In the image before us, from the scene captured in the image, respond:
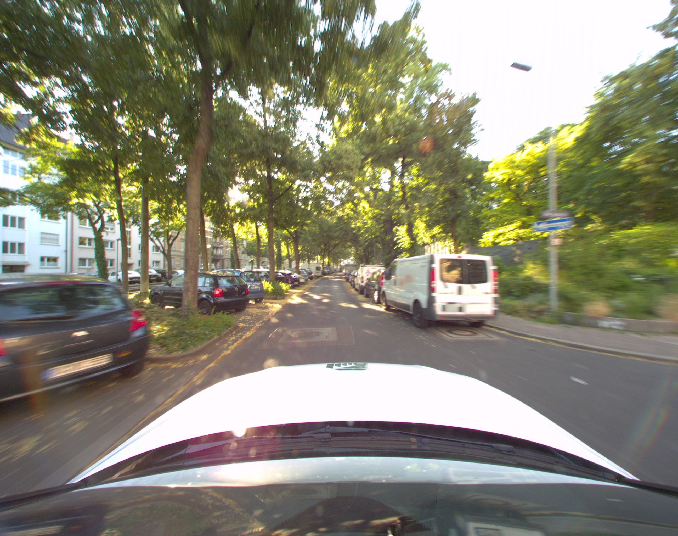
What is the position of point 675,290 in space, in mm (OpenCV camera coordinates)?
(8875, 627, 6792)

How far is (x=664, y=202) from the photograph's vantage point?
1374 centimetres

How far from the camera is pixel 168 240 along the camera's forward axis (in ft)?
101

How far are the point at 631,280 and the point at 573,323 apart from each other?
3.20m

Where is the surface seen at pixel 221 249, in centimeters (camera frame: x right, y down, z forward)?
(-3500, -479, 7255)

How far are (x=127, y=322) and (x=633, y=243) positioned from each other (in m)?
16.8

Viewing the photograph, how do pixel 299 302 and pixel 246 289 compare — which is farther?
pixel 299 302

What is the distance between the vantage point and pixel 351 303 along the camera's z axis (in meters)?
11.9

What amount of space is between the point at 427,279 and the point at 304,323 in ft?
12.4

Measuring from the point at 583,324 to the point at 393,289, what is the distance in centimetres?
498

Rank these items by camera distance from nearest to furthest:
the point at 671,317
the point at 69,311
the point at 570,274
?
the point at 69,311 → the point at 671,317 → the point at 570,274

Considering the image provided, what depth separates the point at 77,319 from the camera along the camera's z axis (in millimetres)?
3019

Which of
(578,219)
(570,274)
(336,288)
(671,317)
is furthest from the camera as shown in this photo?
(336,288)

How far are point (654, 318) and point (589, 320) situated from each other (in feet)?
3.83

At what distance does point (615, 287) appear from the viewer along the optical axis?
25.2ft

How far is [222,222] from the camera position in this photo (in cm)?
1496

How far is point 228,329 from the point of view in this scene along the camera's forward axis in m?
6.27

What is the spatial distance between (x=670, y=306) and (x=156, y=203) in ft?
42.9

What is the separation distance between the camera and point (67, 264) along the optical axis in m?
32.3

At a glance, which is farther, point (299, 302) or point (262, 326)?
point (299, 302)

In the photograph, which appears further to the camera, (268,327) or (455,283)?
(268,327)

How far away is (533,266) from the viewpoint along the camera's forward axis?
33.2ft

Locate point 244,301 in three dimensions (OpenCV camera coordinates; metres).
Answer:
(-3.52, 1.22, 8.97)
